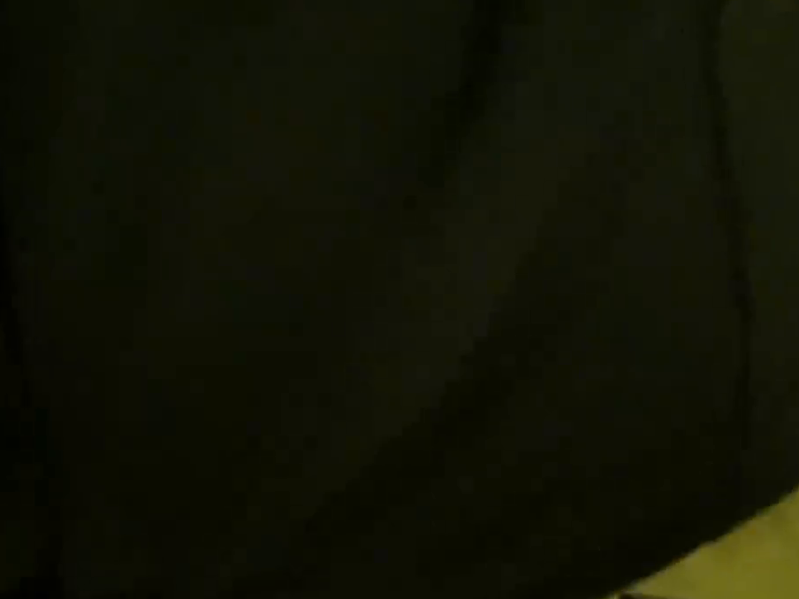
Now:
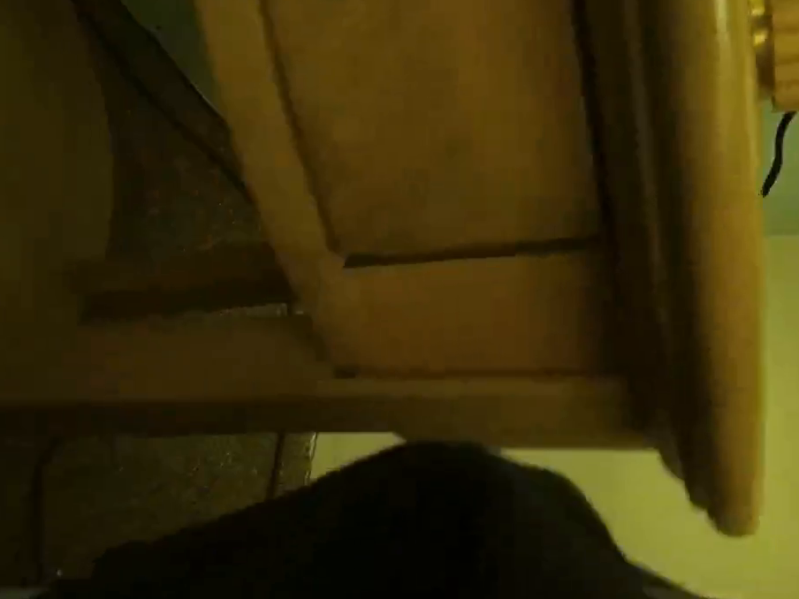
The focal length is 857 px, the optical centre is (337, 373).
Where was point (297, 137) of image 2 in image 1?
out of view
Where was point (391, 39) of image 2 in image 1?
out of view
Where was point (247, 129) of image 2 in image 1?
out of view
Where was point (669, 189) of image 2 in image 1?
out of view
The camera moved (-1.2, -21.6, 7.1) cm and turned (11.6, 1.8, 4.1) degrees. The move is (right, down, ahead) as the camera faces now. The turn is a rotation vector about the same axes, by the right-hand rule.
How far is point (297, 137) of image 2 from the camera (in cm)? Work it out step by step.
Same point in image 1: out of view, so can't triangulate
Depth ≈ 22.9 cm
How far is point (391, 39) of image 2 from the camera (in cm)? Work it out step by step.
Same point in image 1: out of view, so can't triangulate
Depth ≈ 20.4 cm
